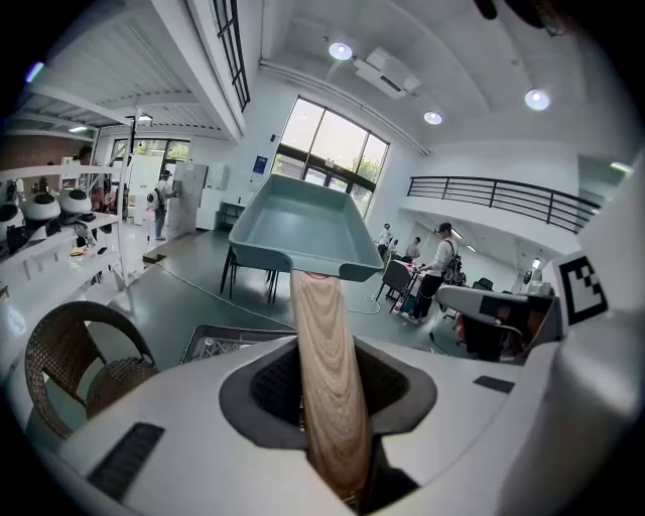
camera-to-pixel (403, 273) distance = 6.9 feet
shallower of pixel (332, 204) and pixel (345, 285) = pixel (332, 204)
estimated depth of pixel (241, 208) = 12.2 feet
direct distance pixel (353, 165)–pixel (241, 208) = 12.4 feet
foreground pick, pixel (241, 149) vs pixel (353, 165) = pixel (241, 149)
